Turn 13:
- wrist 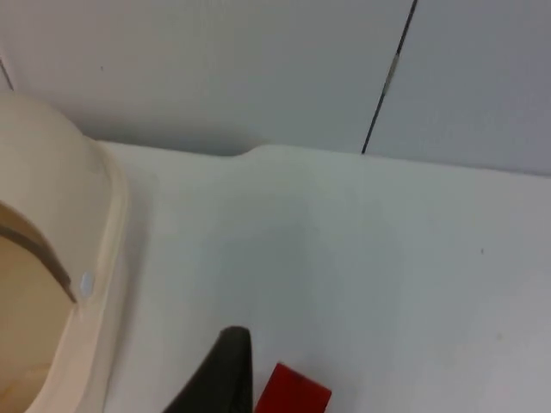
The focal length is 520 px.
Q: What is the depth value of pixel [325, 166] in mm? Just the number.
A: 597
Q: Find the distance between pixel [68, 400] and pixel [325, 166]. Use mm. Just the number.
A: 376
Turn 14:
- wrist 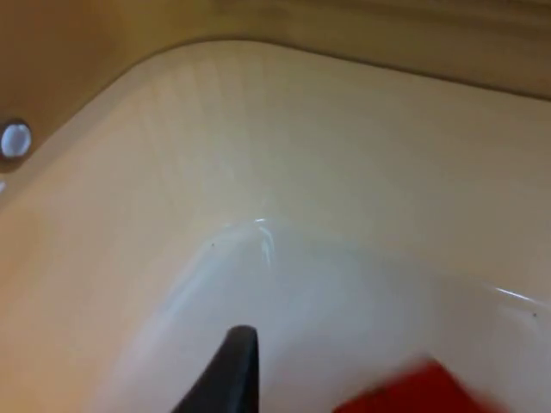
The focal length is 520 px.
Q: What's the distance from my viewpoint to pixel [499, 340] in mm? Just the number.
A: 287
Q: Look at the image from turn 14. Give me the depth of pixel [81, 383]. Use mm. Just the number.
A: 277
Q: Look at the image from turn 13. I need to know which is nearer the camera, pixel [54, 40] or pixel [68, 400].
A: pixel [68, 400]
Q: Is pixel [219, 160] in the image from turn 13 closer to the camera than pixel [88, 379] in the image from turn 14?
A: no
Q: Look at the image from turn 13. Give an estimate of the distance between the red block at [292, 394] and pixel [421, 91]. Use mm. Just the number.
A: 311
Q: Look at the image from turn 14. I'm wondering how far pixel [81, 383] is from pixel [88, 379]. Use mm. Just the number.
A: 4
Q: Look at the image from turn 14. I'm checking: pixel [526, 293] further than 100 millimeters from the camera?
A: yes
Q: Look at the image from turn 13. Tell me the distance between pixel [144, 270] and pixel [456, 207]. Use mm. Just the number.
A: 341
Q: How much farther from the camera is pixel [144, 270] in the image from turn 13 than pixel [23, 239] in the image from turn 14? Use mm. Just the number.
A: 296
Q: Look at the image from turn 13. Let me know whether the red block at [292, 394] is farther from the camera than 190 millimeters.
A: yes
